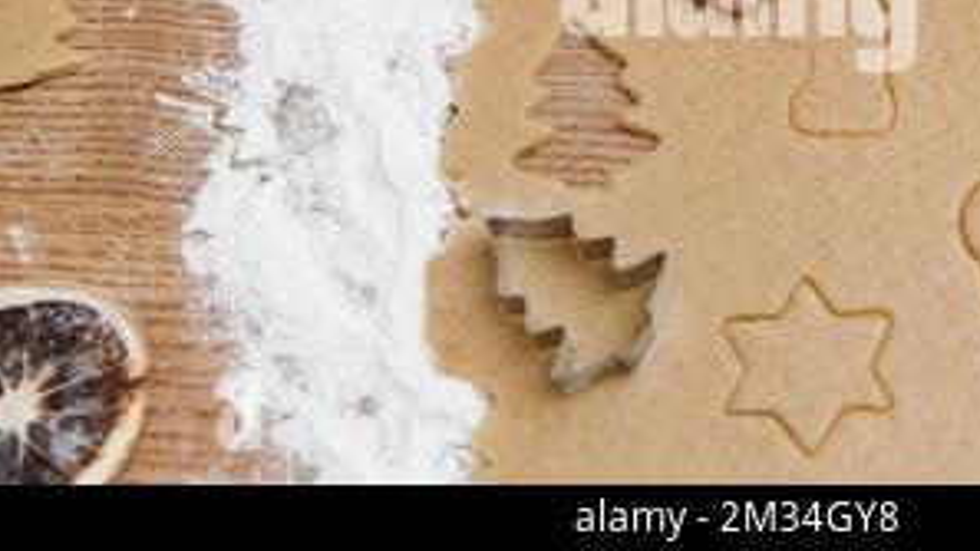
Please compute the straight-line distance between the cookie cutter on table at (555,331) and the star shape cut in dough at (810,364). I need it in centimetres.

8.9 centimetres.

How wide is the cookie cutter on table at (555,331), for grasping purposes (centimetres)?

5.5 centimetres.

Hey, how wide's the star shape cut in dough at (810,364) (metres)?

0.059 metres.

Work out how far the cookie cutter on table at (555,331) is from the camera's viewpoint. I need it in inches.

37.1 inches.

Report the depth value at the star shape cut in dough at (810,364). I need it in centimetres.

93.8 centimetres.

